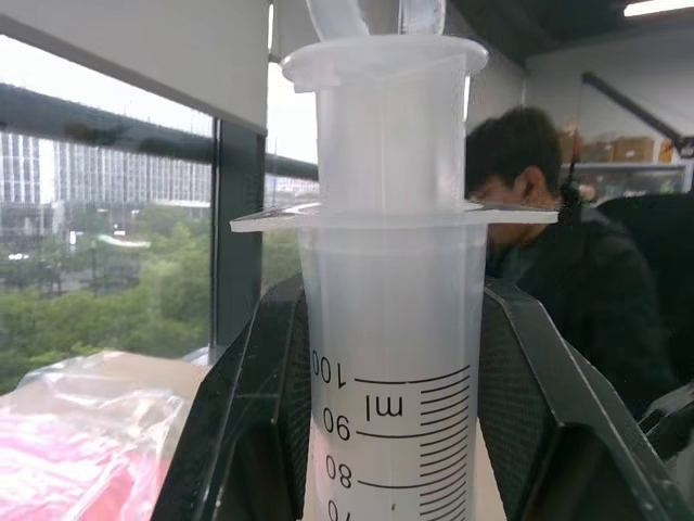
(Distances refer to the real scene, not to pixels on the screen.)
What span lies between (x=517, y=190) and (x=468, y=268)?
825 millimetres

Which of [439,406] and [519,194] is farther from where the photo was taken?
[519,194]

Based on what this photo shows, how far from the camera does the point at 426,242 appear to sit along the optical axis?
0.071m

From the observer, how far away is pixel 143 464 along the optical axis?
37.0 centimetres

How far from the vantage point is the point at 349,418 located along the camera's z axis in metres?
0.078

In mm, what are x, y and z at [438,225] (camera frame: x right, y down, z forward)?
(16, -6, 71)

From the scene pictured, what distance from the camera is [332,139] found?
0.250ft

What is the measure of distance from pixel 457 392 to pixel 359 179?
4.2 centimetres

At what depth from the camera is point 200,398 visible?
0.208 ft

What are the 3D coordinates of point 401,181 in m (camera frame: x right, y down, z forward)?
(0.010, -0.013, 0.072)

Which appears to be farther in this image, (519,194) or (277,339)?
(519,194)

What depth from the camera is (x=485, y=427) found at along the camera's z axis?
0.083 metres

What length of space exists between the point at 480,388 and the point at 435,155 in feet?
0.153

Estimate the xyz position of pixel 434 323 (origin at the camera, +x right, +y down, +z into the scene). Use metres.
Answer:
(0.015, 0.011, 0.073)

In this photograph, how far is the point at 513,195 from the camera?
0.828m

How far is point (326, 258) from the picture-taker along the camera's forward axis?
0.075 metres

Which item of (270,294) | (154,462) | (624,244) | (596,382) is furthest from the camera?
(624,244)

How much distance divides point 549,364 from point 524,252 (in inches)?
33.80

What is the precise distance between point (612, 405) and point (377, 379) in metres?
0.035

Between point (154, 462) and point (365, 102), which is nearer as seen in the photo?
point (365, 102)

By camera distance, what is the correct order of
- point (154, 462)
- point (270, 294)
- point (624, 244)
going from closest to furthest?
point (270, 294)
point (154, 462)
point (624, 244)

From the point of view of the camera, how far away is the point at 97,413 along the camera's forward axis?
0.410m
